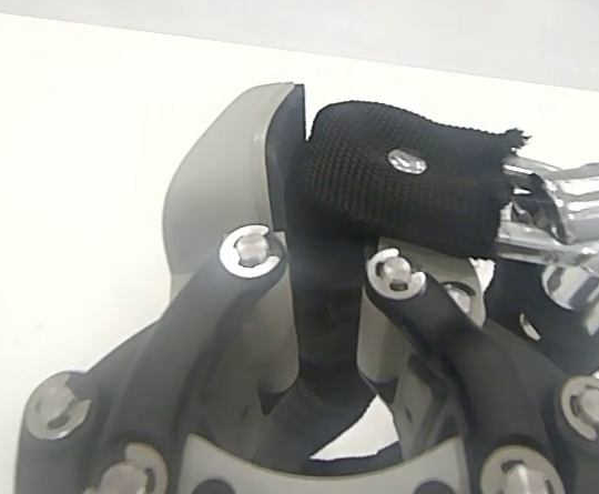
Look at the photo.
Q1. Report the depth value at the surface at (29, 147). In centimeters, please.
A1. 46.3 cm

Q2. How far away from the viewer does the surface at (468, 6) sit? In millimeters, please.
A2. 2014 mm

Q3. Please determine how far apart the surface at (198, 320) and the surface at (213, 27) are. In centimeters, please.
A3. 176.6 cm

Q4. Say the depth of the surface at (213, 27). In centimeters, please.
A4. 167.1 cm

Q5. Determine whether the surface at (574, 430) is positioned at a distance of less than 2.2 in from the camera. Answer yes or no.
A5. no

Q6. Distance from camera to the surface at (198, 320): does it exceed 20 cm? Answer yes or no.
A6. no

